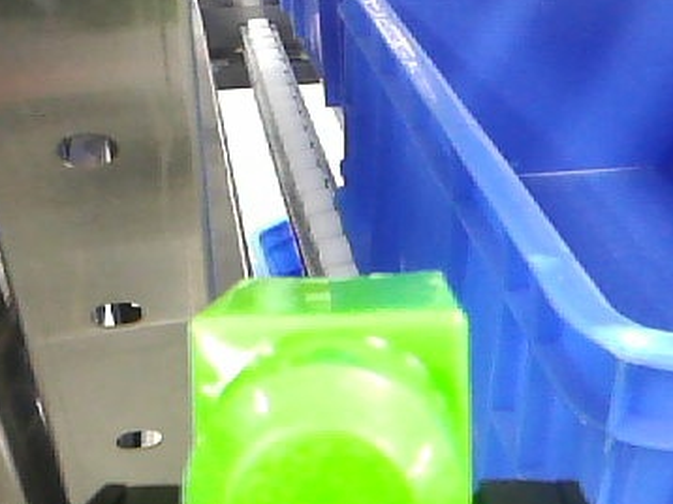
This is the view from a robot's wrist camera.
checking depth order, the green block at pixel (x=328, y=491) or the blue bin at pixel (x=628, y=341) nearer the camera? green block
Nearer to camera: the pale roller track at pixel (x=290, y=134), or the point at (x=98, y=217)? point at (x=98, y=217)
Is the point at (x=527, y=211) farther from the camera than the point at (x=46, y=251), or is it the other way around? point at (x=527, y=211)
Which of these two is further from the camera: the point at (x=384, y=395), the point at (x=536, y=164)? point at (x=536, y=164)
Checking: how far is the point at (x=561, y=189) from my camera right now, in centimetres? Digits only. 64.3
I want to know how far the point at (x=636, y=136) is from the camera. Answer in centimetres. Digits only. 65.9
